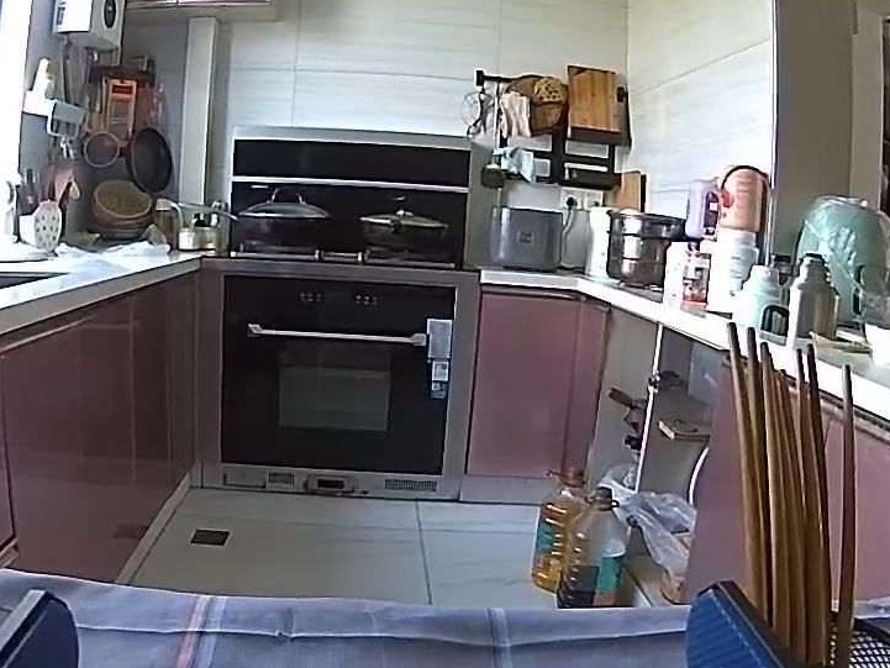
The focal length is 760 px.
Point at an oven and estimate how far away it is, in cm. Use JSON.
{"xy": [336, 368], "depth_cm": 248.0}
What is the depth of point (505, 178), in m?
2.849
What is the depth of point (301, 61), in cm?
279.8
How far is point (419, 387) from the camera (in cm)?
249.7
